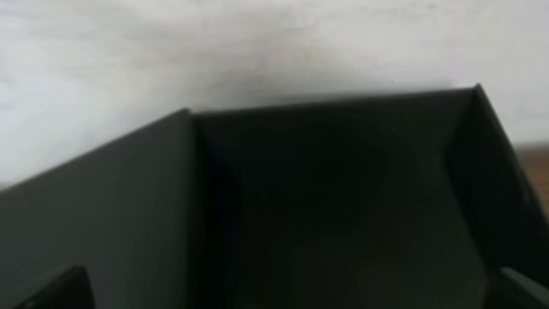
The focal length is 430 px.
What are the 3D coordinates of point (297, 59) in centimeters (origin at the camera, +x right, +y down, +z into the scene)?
(1.4, -5.8, 25.9)

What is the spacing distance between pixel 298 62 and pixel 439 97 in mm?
89

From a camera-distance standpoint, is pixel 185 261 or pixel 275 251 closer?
pixel 185 261

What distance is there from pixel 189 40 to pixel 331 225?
0.154 metres

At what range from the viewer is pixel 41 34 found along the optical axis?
0.233 m

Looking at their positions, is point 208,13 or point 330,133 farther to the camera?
point 330,133

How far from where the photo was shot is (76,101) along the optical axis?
0.275 metres

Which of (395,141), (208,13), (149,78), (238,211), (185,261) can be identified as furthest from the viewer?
(238,211)

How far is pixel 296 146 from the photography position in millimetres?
275

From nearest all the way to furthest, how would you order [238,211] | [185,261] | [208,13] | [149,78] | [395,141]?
[185,261], [208,13], [149,78], [395,141], [238,211]

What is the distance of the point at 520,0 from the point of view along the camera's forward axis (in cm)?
23.3

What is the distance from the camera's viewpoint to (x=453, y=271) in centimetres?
27.6

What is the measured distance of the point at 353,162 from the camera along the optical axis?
0.296m

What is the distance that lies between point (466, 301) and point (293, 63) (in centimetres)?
18.3

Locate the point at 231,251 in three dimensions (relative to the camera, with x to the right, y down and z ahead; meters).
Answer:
(-0.028, 0.065, 0.289)

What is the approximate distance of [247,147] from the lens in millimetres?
269

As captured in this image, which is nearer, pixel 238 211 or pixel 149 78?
pixel 149 78

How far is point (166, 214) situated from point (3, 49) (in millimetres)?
134

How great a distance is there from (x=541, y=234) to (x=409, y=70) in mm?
122

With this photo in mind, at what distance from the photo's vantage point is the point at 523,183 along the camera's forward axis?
224mm

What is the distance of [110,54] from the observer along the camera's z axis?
0.247 metres

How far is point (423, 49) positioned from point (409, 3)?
0.038 meters

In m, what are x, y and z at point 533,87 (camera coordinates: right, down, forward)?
(0.182, -0.047, 0.291)
